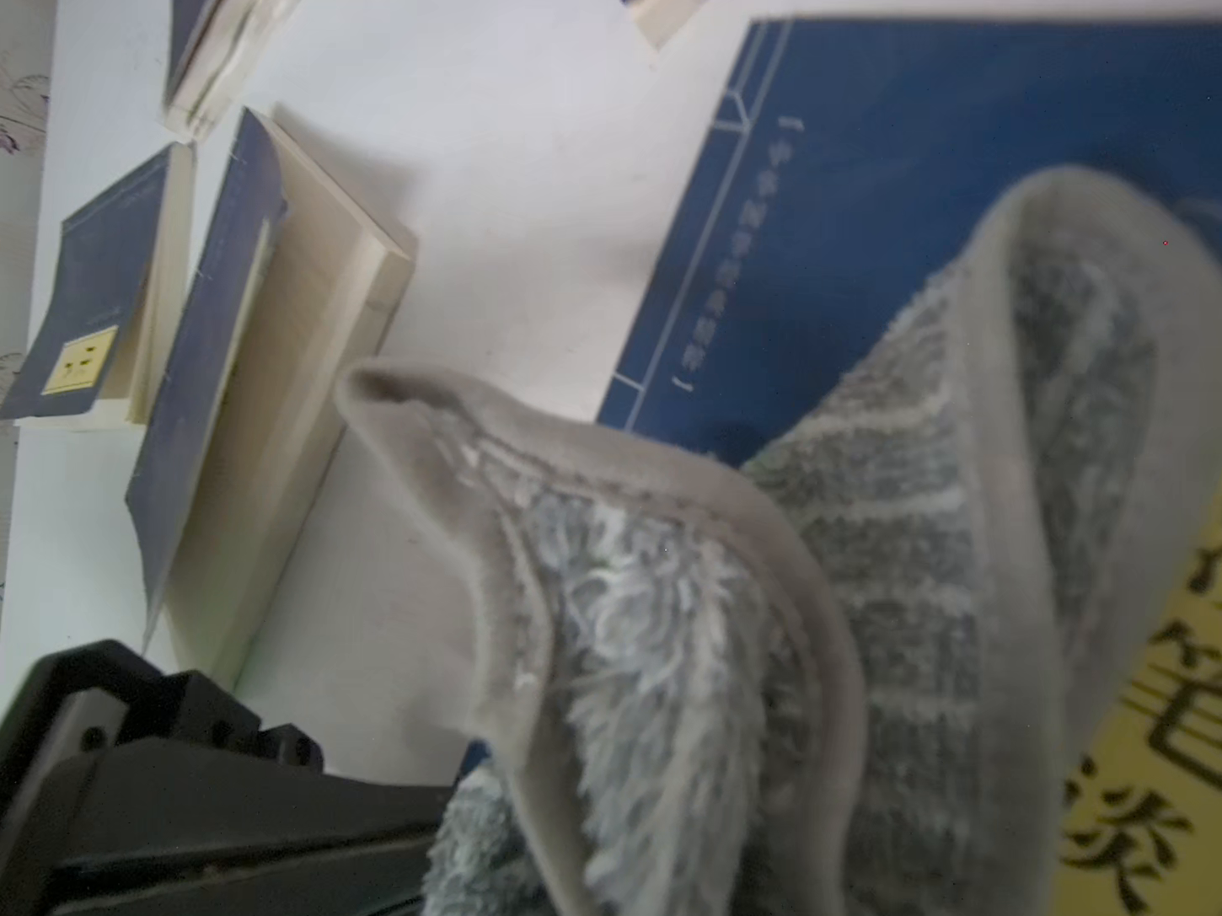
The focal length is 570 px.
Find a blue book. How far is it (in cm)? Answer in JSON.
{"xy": [248, 215], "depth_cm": 20.6}
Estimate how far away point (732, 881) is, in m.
0.061
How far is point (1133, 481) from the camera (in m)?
0.072
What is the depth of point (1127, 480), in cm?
7.2
